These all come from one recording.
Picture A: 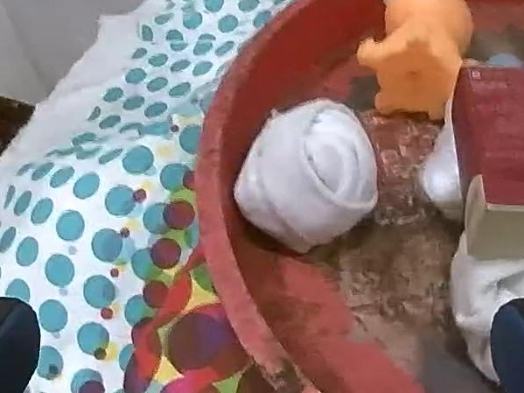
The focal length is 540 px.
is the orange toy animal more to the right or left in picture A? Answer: right
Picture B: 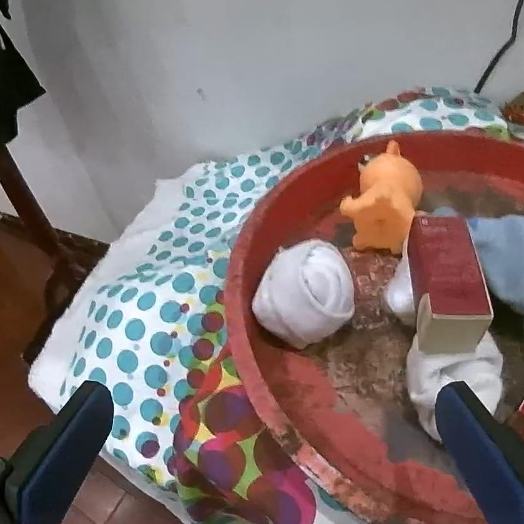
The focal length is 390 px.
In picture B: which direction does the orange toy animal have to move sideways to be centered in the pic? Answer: left
